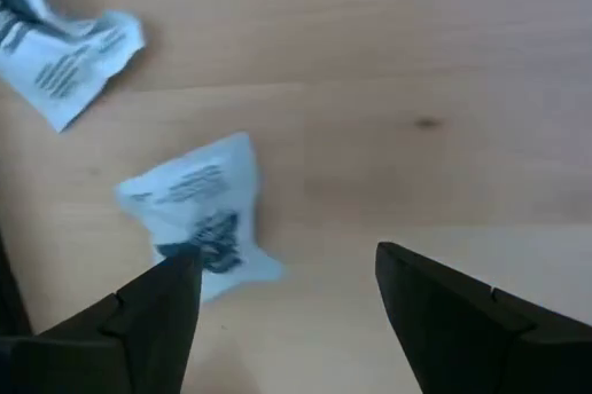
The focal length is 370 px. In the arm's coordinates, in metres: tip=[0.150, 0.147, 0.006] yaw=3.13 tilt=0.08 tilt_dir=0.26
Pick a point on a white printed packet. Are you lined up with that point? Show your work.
White printed packet: at (197, 211)
Going straight down, the gripper lands at: (286, 233)
Offset right in the image ≈ -0.026 m
Offset up in the image ≈ 0.013 m
Image right, in the arm's axes = (cos(yaw), sin(yaw)) = (cos(3.13), sin(3.13)) = (-1.000, 0.012)
Image up, in the arm's axes = (-sin(yaw), cos(yaw)) = (-0.012, -1.000)
Move = offset right × image right + offset up × image up = -0.026 × (-1.000, 0.012) + 0.013 × (-0.012, -1.000) = (0.026, -0.013) m
New position = tip + move = (0.150, 0.147) + (0.026, -0.013) = (0.176, 0.134) m
Distance to move = √(0.026² + (-0.013)²) = 0.029 m
Lined up (within 0.02 m)? 0.029 ≥ 0.02, so no
